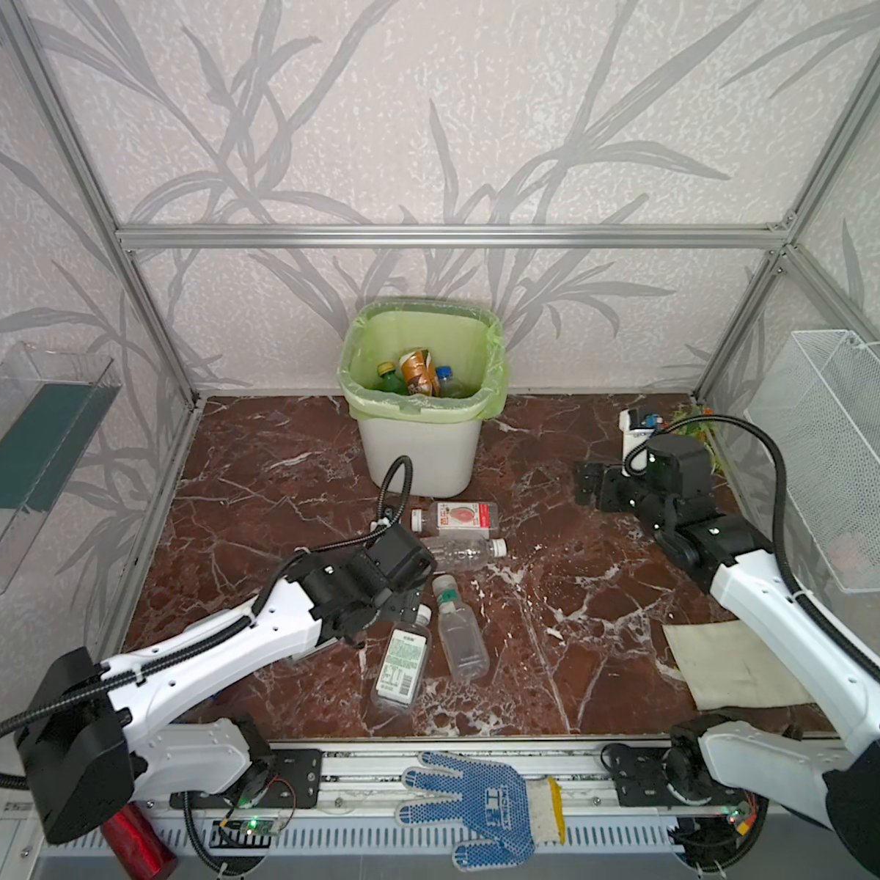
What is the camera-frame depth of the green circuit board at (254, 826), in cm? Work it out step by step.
Edge pixels: (226, 826), (281, 826)
Actual size ≈ 7.6 cm
Size in the image = 281 − 226 = 55 px
Focal length ≈ 540 px
Distance from the camera = focal length × actual size / size in the image = 540 × 7.6 / 55 = 74.6 cm
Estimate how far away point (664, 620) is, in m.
0.91
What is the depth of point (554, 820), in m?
0.71
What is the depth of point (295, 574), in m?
0.55
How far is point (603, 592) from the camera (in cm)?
93.8
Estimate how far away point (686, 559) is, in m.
0.57
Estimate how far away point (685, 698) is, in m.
0.82
